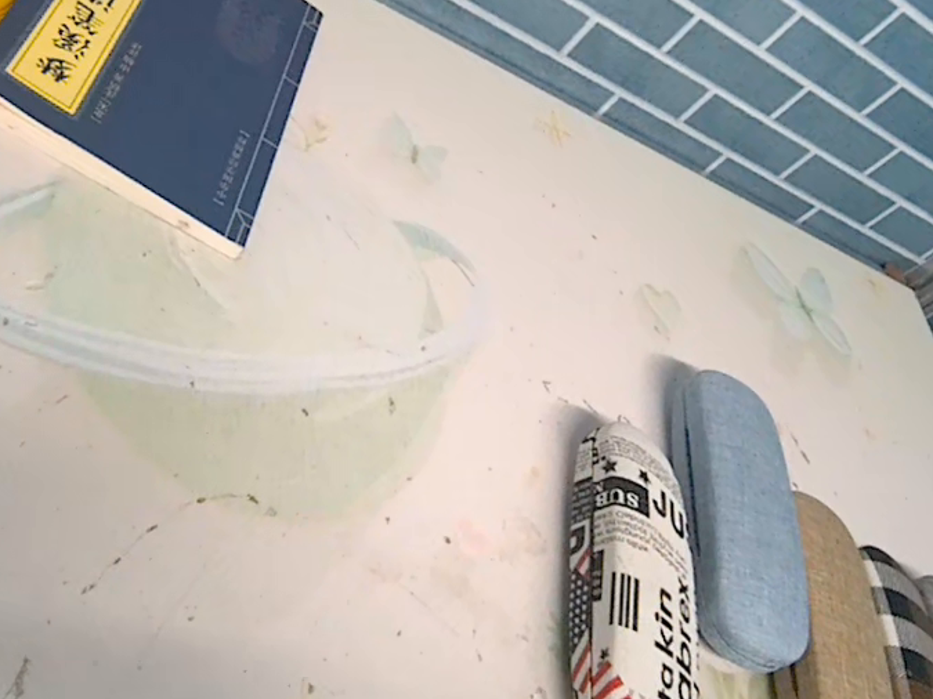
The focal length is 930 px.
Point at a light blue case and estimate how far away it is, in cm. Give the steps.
Location: (726, 445)
Edges: (714, 372), (765, 671)
Size in pixels = sqrt((765 - 714)^2 + (671 - 372)^2) = 303 px
Physical size: about 15.2 cm
Depth = focal length * physical size / size in pixels = 930 * 15.2 / 303 = 46.7 cm
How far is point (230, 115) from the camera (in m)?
0.45
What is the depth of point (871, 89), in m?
0.73
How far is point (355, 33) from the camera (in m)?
0.56
